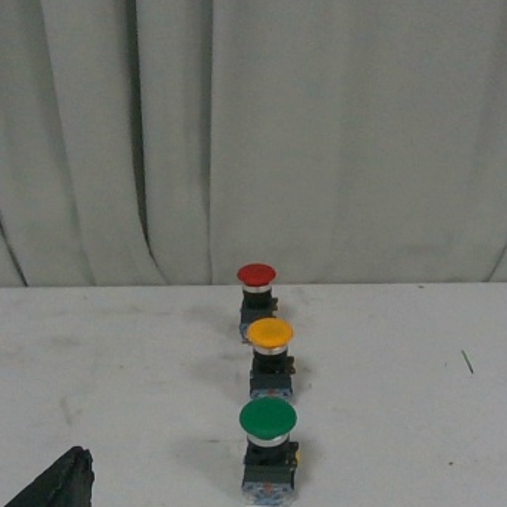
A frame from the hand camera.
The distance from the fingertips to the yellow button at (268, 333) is 37.8 cm.
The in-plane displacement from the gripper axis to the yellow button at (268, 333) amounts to 0.4 cm left and 18.1 cm down.
